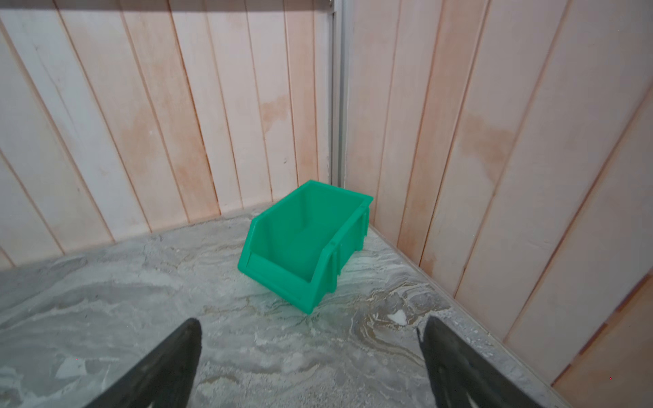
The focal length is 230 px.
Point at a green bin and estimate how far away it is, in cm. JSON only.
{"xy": [304, 237], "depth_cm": 40.2}
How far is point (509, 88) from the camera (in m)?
0.236
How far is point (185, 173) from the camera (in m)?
0.456
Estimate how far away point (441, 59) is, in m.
0.292
